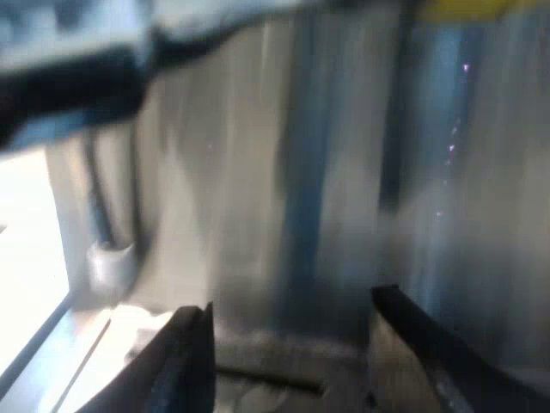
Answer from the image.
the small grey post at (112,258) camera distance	16.6 cm
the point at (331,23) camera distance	12.7 cm
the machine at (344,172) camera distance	14.6 cm
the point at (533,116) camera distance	13.0 cm
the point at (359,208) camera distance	15.1 cm
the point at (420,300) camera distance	16.4 cm
